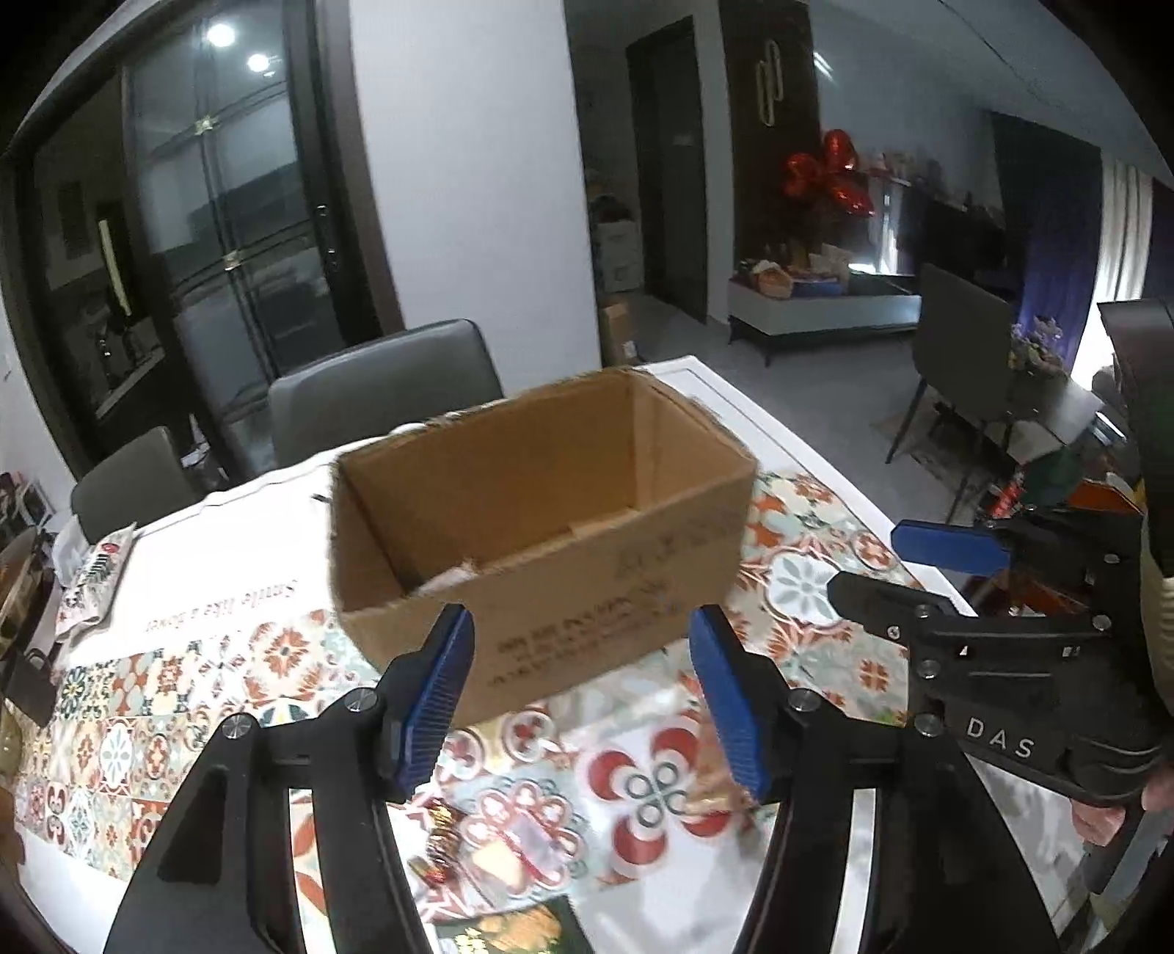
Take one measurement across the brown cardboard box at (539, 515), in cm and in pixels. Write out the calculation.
Physical size ~ 20.4 cm
Endpoints: (501, 402), (594, 676)
Size in pixels = sqrt((594 - 501)**2 + (676 - 402)**2) = 289 px
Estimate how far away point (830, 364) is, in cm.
223.4
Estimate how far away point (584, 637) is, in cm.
26.2
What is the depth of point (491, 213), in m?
1.092
